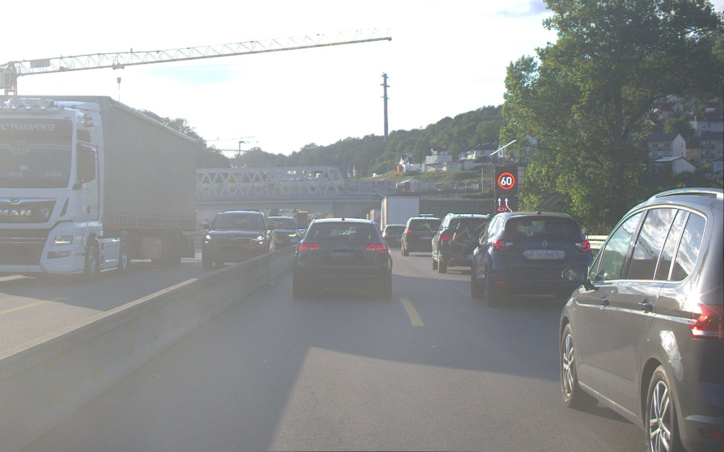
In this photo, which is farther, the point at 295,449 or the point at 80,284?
the point at 80,284

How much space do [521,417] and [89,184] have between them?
18.5 m

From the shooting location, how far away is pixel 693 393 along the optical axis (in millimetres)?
6424

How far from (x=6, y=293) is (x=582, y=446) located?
16.5 meters

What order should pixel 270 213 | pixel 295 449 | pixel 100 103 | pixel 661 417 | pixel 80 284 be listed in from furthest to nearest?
pixel 270 213 → pixel 100 103 → pixel 80 284 → pixel 295 449 → pixel 661 417

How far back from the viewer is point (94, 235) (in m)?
26.8

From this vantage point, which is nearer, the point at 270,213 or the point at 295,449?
the point at 295,449

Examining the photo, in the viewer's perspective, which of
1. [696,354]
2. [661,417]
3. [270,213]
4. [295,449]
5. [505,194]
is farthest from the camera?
[505,194]

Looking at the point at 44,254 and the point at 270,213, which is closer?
the point at 44,254

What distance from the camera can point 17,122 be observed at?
27.0 meters

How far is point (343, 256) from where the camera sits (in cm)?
2116

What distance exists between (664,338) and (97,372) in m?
4.76

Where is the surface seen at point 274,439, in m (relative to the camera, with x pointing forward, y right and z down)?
(8.45, -0.56, 1.42)

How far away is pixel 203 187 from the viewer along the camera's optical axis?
4120cm

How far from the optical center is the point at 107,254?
27.7 metres

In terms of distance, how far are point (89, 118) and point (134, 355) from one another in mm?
16281

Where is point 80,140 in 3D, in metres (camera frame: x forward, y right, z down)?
(26.99, -5.83, -1.68)

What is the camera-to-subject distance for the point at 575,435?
28.5 ft

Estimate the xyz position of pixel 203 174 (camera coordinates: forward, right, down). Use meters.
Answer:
(41.13, -4.97, -1.47)

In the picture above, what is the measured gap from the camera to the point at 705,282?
6.38 metres

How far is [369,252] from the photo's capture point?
828 inches

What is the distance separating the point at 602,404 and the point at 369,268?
39.2 ft

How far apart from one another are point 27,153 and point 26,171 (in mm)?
405
